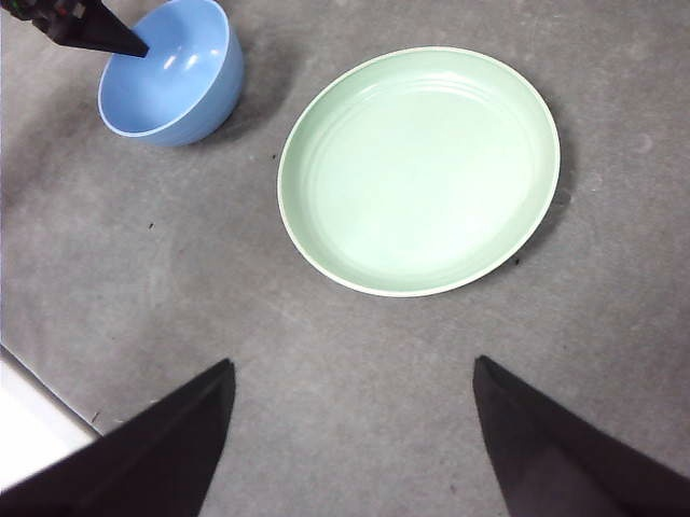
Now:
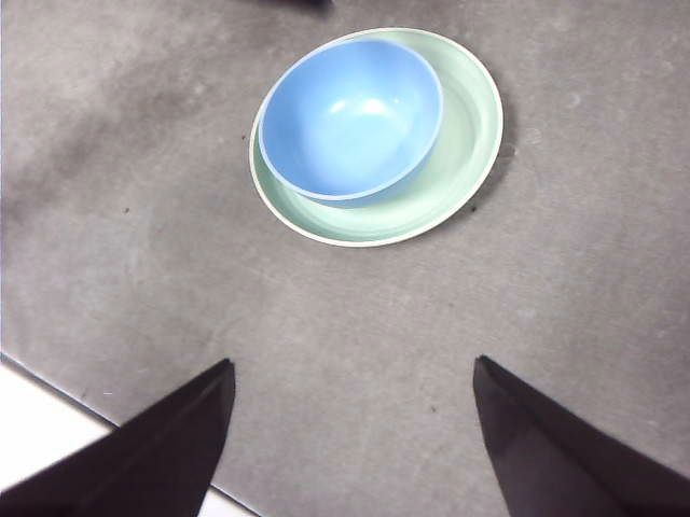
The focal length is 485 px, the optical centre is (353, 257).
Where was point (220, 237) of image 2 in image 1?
[242, 265]
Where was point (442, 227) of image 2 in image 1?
[480, 280]
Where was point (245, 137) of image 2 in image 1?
[275, 157]
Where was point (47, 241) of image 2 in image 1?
[72, 251]
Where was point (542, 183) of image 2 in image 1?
[600, 239]
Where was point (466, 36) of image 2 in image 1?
[525, 58]
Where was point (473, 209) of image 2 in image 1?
[517, 261]
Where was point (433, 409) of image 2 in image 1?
[453, 489]
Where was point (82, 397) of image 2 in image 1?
[93, 421]
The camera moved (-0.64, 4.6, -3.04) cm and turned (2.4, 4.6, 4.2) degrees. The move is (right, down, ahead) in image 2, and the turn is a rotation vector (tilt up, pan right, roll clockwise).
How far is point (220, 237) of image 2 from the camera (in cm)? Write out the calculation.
Match in image 1: (242, 265)
Lens distortion: small
Corrected for the turn = (242, 265) rotated by (-2.4, -4.6, -4.2) degrees = (202, 296)
Disparity in y = 296 - 237 = 59 px
Pixels from centre = 296 - 257 = 39 px
Depth = (focal length * move down - pixels from centre * move ahead) / disparity = (485 * 4.6 - 39 * (-3.04)) / 59 = (2231 - (-118.56)) / 59 = 2349.56 / 59 = 39.8 cm
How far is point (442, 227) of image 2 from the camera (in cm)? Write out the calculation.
Match in image 1: (480, 280)
Lens distortion: small
Corrected for the turn = (480, 280) rotated by (-2.4, -4.6, -4.2) degrees = (441, 292)
Disparity in y = 292 - 227 = 65 px
Pixels from centre = 292 - 257 = 35 px
Depth = (focal length * move down - pixels from centre * move ahead) / disparity = (485 * 4.6 - 35 * (-3.04)) / 65 = (2231 - (-106.4)) / 65 = 2337.4 / 65 = 36.0 cm
